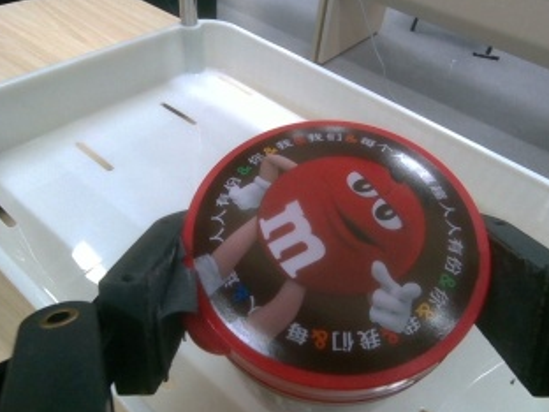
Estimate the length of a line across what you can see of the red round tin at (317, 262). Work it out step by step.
Physical span ~ 6.2 cm
Opposite edges: (189, 262), (488, 262)
Span in the image = 488 - 189 = 299 px
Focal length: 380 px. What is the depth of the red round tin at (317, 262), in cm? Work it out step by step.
Distance = focal length * physical span / span in the image = 380 * 6.2 / 299 = 7.9 cm
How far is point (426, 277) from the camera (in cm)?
7.7
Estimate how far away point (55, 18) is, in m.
0.416
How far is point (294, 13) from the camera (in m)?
2.026
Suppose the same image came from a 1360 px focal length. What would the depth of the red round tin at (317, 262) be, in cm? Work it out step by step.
Distance = focal length * physical span / span in the image = 1360 * 6.2 / 299 = 28.2 cm
